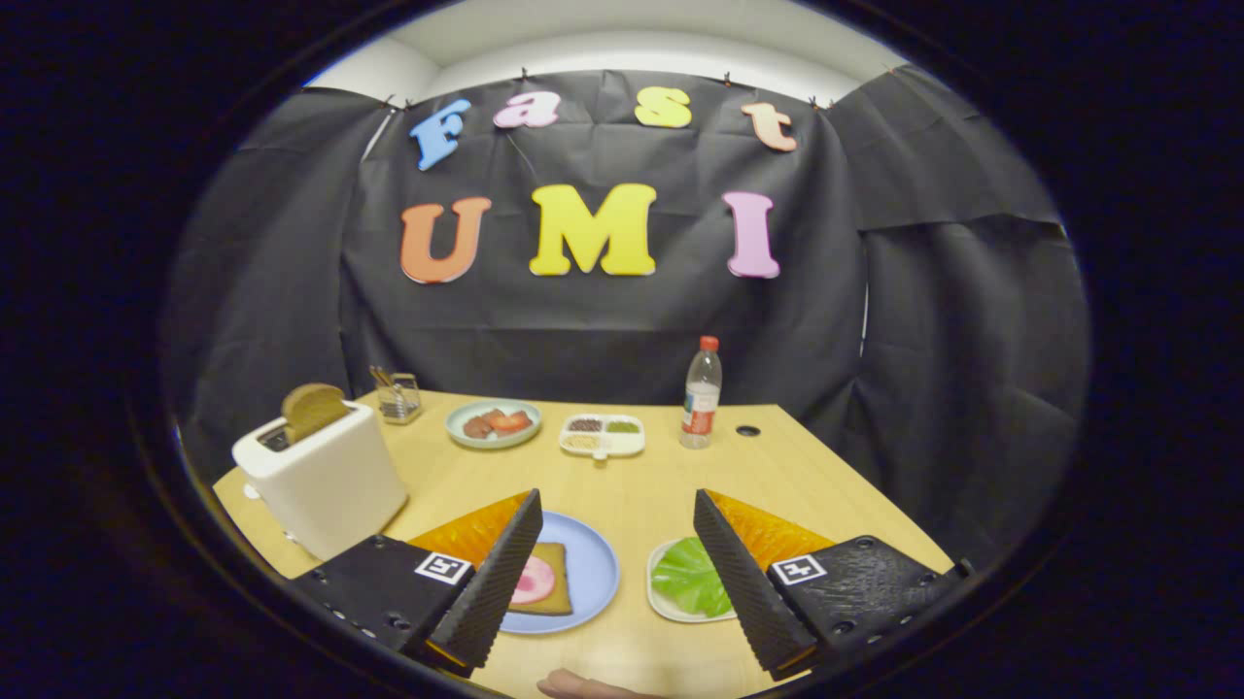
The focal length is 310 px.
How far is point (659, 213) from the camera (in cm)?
81.9
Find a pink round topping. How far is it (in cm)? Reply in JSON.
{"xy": [533, 580], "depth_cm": 19.5}
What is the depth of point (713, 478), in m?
0.44
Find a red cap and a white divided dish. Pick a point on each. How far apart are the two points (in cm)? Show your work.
Red cap: pixel (709, 345), depth ≈ 53.0 cm
White divided dish: pixel (603, 435), depth ≈ 55.7 cm
Gap across the image ≈ 26.6 cm
Depth gap = 55.7 − 53.0 = 2.7 cm
Straight-line distance = √(gap across the image² + depth gap²) = √(26.6² + 2.7²) = 26.7 cm
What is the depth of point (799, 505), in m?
0.35
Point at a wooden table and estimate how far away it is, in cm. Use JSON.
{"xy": [670, 485], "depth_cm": 42.6}
